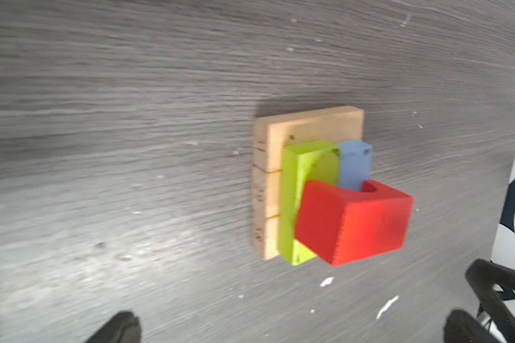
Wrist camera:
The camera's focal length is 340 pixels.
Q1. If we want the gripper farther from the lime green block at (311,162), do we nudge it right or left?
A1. Left.

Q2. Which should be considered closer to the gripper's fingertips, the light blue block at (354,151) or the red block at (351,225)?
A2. The red block.

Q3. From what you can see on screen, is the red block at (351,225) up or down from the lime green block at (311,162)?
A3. Down.

